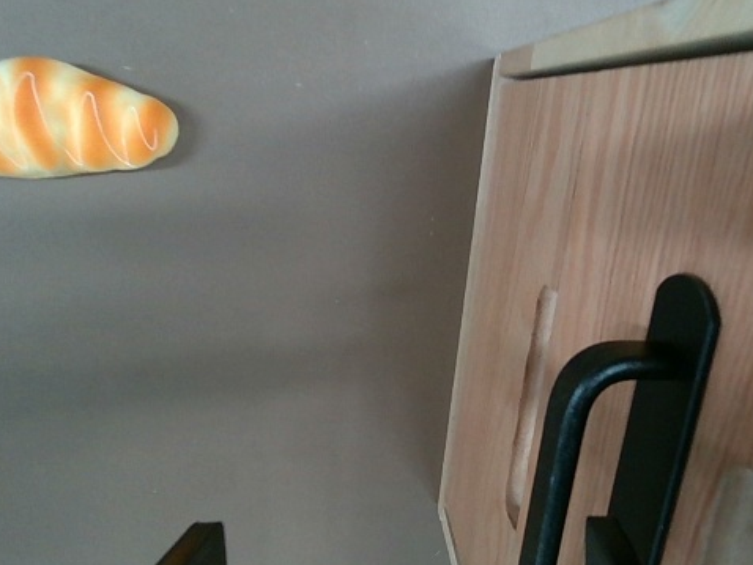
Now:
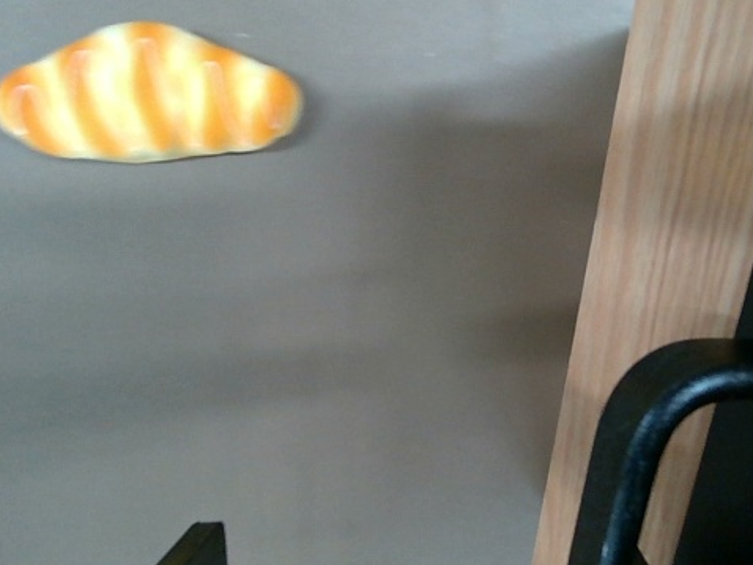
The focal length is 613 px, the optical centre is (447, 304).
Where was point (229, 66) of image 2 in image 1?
[107, 96]
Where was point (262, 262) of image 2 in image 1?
[153, 268]
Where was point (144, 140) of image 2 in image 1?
[32, 160]
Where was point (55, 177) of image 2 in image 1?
out of view
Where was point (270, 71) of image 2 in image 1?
[146, 100]
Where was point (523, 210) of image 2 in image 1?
[393, 222]
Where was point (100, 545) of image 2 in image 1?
[11, 525]
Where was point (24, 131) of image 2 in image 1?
out of view
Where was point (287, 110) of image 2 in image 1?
[163, 135]
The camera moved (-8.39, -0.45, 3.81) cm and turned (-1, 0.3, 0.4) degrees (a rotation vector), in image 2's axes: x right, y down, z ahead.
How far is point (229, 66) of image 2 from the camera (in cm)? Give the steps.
Same point in image 1: (107, 96)
Lens distortion: small
With the camera's turn undone = (107, 96) rotated by (1, -0.3, -0.4) degrees = (99, 86)
Shift in x = 99 - 229 = -130 px
Pixels from centre = 99 - 447 = -348 px
Depth = (focal length * move right - pixels from centre * move ahead) / shift = (613 * (-8.39) - (-348) * 3.81) / (-130) = (-5143.07 - (-1325.88)) / (-130) = -3817.19 / (-130) = 29.4 cm
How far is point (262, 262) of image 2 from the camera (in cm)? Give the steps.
Same point in image 1: (153, 268)
Lens distortion: small
With the camera's turn undone = (153, 268) rotated by (1, -0.3, -0.4) degrees = (148, 259)
Shift in x = 148 - 262 = -114 px
Pixels from centre = 148 - 447 = -299 px
Depth = (focal length * move right - pixels from centre * move ahead) / shift = (613 * (-8.39) - (-299) * 3.81) / (-114) = (-5143.07 - (-1139.19)) / (-114) = -4003.88 / (-114) = 35.1 cm
